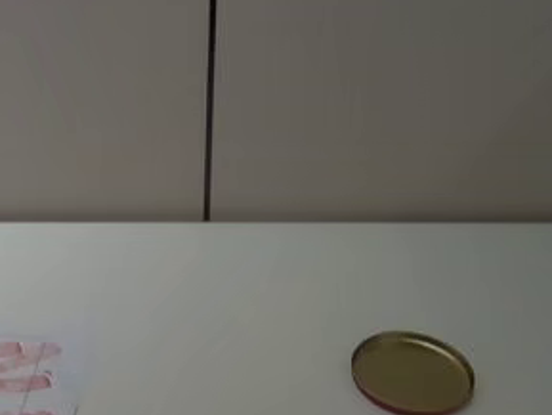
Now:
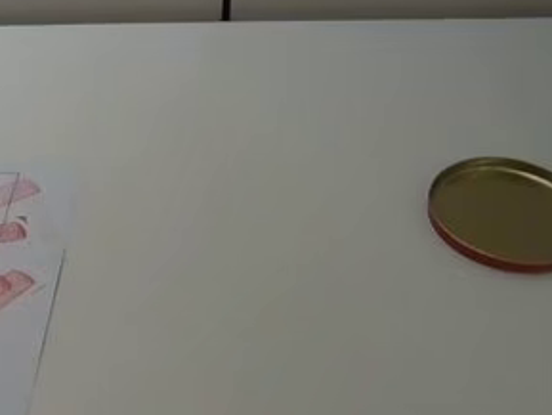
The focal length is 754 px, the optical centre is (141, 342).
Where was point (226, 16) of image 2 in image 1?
[206, 217]
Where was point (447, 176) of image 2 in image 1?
[366, 346]
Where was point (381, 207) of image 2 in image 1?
[316, 367]
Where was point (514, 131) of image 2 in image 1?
[420, 310]
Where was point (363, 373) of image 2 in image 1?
out of view
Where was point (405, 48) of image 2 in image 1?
[341, 246]
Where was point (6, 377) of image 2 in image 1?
out of view
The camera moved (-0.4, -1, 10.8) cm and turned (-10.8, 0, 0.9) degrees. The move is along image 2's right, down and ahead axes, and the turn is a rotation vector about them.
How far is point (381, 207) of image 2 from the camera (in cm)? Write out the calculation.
In image 1: (316, 367)
Lens distortion: small
Without the rotation = (316, 367) rotated by (10.8, 0, -0.9) degrees = (317, 221)
Disparity in x = 317 - 381 = -64 px
Pixels from centre = 317 - 141 = 176 px
Depth = (focal length · move right - pixels from centre · move ahead) / disparity = (754 · (-0.4) - 176 · 10.8) / (-64) = (-301.6 - 1900.8) / (-64) = -2202.4 / (-64) = 34.4 cm
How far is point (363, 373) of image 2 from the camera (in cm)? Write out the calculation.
In image 1: out of view, so can't triangulate
Estimated depth ≈ 28.2 cm
